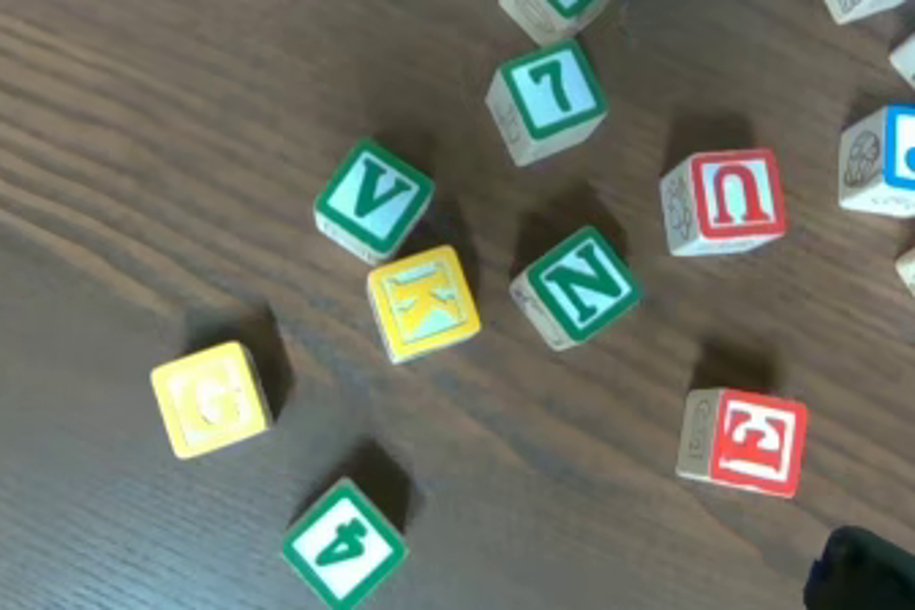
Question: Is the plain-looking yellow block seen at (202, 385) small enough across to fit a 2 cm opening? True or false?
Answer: False.

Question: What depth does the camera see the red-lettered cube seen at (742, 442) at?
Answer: Approximately 28.3 cm.

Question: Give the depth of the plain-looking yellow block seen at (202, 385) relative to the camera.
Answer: Approximately 28.2 cm.

